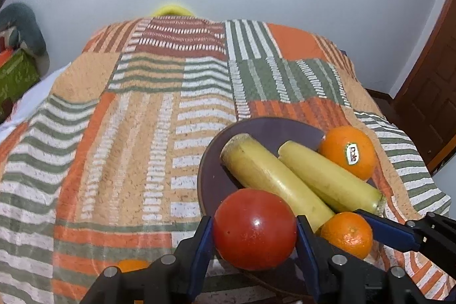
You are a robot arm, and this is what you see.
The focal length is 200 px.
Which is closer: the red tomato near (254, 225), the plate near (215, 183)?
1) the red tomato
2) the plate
1) the red tomato
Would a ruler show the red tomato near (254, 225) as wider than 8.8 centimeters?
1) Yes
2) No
2) No
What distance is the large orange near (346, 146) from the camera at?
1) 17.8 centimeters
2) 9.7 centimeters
1) 17.8 centimeters
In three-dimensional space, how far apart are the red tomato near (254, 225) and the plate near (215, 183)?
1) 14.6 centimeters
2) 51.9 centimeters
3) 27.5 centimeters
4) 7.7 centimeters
4) 7.7 centimeters
